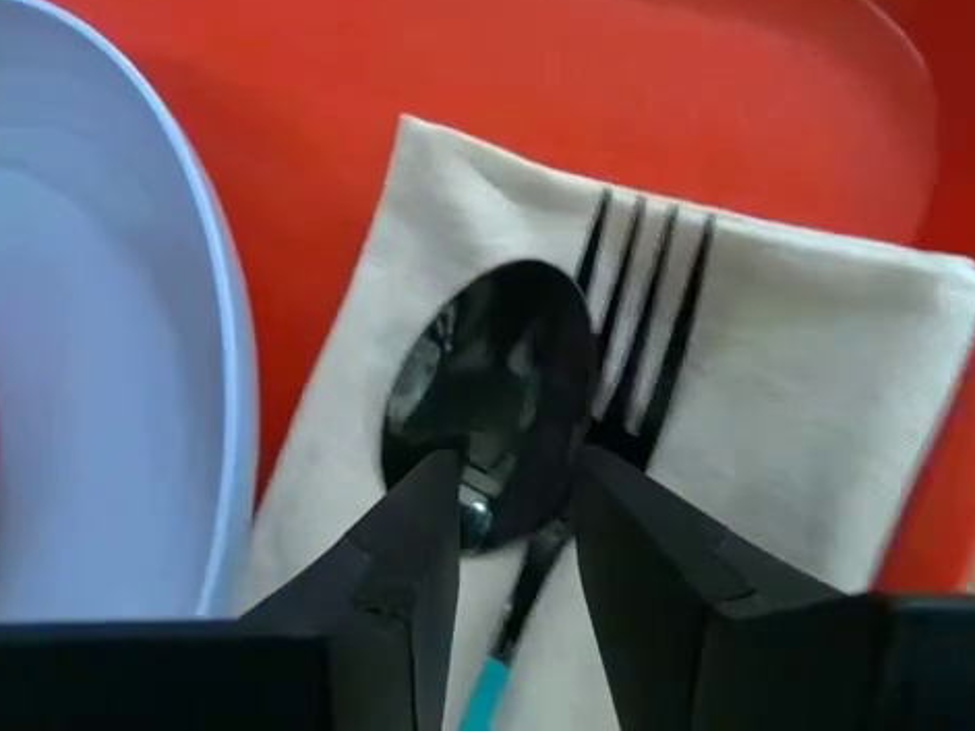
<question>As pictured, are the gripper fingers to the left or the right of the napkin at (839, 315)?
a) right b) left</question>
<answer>b</answer>
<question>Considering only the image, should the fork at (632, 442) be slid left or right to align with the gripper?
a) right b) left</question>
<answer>b</answer>
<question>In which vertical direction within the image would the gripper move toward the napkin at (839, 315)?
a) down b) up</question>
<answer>b</answer>
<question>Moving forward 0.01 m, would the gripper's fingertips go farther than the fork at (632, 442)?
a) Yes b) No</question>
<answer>b</answer>
